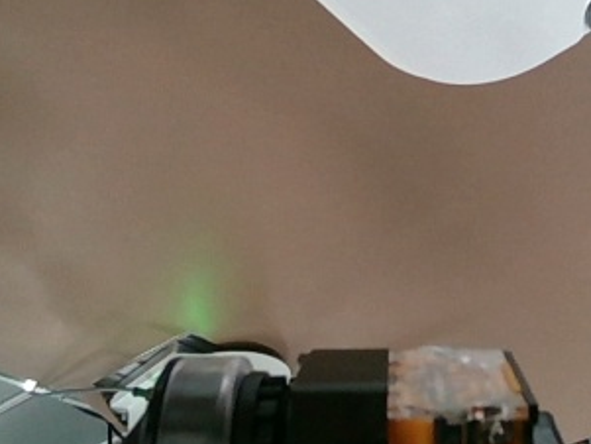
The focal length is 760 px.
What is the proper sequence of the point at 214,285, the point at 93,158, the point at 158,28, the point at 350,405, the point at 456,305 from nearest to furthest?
1. the point at 350,405
2. the point at 158,28
3. the point at 93,158
4. the point at 214,285
5. the point at 456,305

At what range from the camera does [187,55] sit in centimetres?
53.0

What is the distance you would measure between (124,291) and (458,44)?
0.52 m

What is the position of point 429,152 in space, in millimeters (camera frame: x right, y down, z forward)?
(112, -58, 628)

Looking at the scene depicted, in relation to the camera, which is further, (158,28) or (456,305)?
(456,305)

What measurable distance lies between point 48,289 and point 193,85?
30.3cm

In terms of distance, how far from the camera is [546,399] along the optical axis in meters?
1.08

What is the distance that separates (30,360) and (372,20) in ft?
2.18

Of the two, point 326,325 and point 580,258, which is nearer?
point 580,258

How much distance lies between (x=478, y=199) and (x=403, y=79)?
17.5 centimetres

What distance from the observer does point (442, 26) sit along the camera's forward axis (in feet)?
1.07

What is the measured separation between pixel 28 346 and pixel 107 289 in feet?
0.45

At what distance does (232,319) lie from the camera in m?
0.83

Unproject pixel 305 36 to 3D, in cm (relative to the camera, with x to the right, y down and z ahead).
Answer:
(0.7, -12.8, 52.1)

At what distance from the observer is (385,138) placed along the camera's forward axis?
611 millimetres

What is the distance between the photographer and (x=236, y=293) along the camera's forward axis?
0.79m

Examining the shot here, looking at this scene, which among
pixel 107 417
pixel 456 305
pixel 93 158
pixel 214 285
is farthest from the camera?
pixel 107 417

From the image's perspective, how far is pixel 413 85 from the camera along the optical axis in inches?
22.16

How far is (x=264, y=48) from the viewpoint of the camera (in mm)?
528

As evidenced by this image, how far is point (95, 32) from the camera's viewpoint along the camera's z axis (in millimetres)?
511

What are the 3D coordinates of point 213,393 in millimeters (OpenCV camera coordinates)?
(-14, 30, 140)

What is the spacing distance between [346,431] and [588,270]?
74.0 centimetres

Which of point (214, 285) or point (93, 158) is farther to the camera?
point (214, 285)
